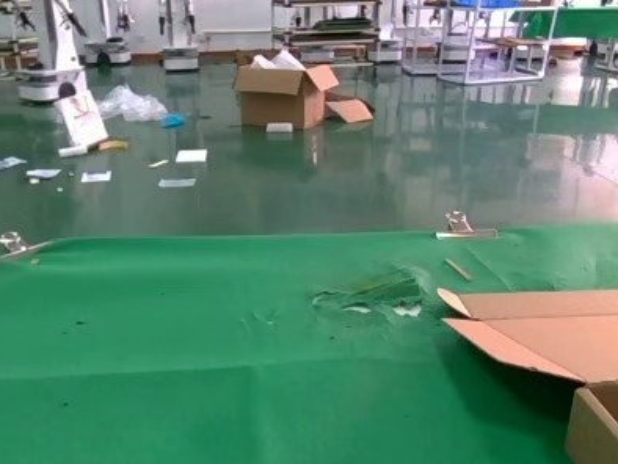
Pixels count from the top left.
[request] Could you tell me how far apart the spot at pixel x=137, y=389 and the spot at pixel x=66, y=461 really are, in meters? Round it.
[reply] approx 0.09 meters
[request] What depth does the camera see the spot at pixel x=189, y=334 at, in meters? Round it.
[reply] 0.57 meters from the camera.
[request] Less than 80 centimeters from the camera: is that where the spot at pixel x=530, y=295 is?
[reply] Yep
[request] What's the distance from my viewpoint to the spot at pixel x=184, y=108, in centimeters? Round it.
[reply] The camera is 453 centimeters from the spot at pixel x=184, y=108.
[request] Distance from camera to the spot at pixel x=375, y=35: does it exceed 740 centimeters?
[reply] Nope
